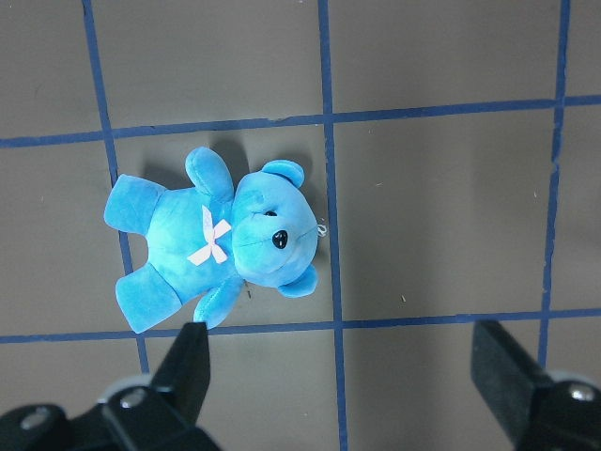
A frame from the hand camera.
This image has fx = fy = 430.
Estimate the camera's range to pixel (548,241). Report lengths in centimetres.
47.5
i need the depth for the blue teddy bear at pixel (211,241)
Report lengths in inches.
16.7
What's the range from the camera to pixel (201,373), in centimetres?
13.0
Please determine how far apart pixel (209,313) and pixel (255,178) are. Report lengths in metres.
0.140
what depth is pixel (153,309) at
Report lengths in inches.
16.9
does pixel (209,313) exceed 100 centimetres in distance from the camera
No.
